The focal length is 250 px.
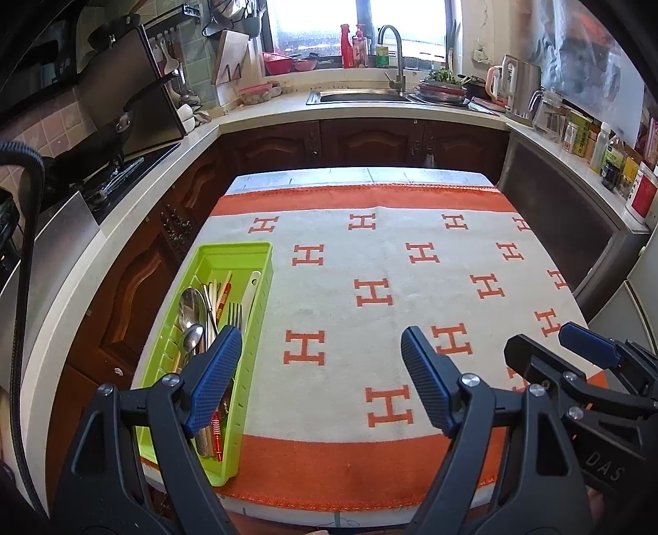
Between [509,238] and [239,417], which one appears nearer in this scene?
[239,417]

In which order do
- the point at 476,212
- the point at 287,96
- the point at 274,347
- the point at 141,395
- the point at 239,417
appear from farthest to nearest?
the point at 287,96 → the point at 476,212 → the point at 274,347 → the point at 239,417 → the point at 141,395

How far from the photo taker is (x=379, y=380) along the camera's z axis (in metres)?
0.242

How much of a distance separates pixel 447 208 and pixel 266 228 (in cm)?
35.4

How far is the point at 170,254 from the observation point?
53.3cm

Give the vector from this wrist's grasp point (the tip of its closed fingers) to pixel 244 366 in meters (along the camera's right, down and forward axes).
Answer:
(-0.078, 0.074, 0.099)

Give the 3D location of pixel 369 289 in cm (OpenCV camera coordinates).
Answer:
(6.2, 4.2, 33.3)

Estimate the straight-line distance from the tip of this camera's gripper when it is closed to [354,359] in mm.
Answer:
158

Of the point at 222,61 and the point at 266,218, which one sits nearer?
the point at 266,218

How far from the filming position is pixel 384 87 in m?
1.128

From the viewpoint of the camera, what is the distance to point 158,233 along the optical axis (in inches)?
19.08

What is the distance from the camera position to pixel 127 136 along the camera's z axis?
49.3 centimetres

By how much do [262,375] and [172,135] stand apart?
32.37 inches

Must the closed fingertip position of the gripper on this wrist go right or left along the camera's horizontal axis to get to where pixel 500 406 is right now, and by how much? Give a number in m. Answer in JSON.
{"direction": "right", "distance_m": 0.060}

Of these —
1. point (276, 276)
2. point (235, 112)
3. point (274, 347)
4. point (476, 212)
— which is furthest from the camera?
point (235, 112)

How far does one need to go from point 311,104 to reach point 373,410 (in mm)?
928

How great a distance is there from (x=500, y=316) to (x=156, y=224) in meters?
0.664

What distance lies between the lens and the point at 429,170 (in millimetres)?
585

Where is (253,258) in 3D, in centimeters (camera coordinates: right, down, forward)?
(-10.1, 0.1, 35.7)

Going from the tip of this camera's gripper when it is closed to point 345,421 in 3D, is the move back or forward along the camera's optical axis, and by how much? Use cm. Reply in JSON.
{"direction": "forward", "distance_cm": 8.3}

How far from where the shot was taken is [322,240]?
1.337ft

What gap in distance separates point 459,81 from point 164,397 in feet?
4.337

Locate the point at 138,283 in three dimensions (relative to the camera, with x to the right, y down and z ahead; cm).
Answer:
(-37.4, 5.3, 41.3)

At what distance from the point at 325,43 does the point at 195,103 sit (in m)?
0.800

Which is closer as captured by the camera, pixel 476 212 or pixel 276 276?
pixel 276 276

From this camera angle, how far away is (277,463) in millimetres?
182

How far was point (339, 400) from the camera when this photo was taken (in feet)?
0.756
